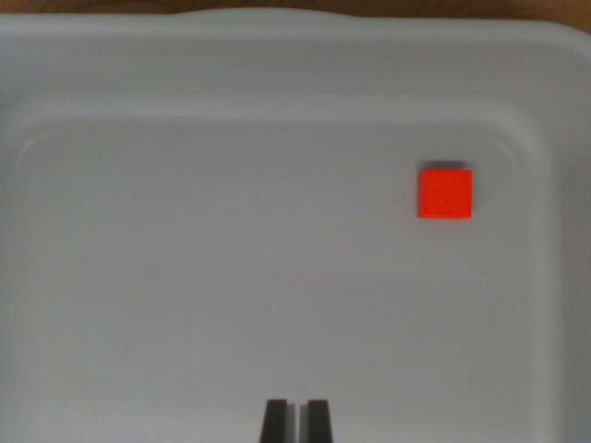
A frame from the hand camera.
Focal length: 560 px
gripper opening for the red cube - 1.9 inches
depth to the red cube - 20.3 inches
